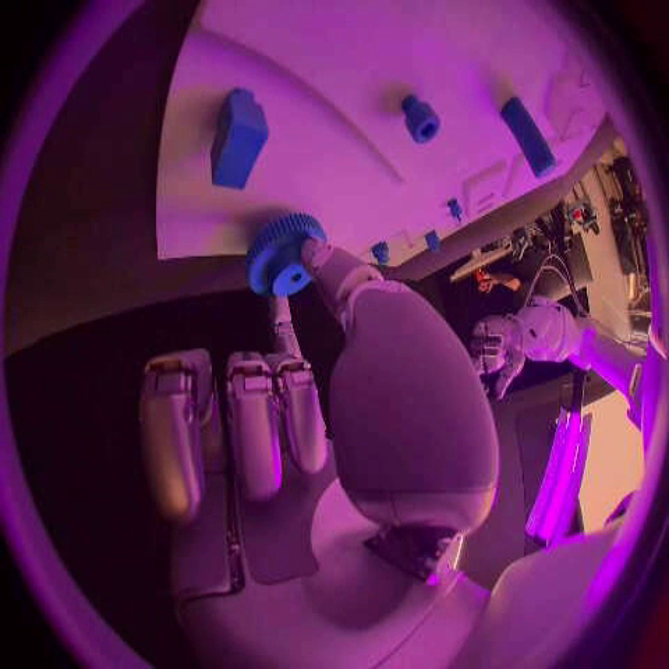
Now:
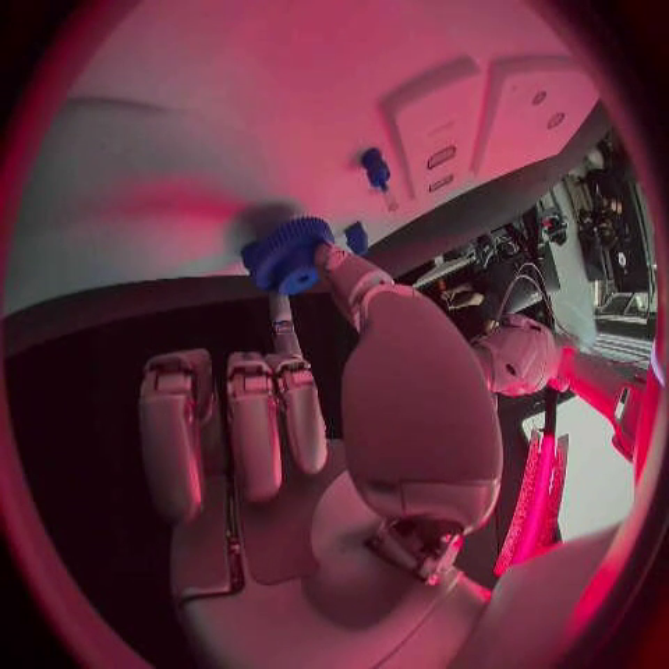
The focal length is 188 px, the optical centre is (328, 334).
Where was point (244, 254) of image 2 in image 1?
[375, 249]
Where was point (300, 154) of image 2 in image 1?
[424, 204]
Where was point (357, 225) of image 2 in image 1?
[433, 234]
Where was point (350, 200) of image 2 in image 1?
[434, 221]
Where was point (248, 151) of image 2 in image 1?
[408, 203]
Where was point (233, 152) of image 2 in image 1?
[403, 203]
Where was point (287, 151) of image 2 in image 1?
[421, 203]
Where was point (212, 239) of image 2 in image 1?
[366, 239]
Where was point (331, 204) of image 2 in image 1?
[425, 224]
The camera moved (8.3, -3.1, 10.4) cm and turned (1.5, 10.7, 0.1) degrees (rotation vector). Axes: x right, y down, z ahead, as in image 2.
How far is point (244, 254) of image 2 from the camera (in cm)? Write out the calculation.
Same point in image 1: (375, 249)
Lens distortion: too large to triangulate
Estimated depth ~ 13.4 cm
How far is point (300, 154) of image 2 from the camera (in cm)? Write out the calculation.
Same point in image 1: (424, 204)
Lens distortion: too large to triangulate
Estimated depth ~ 7.9 cm
